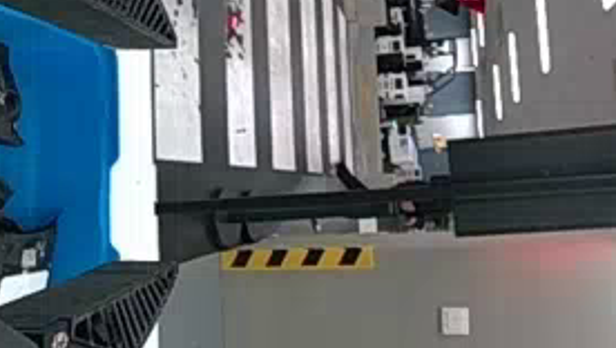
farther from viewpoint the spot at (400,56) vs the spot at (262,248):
The spot at (400,56)
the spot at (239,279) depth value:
2.6m
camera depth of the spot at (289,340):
2.5m
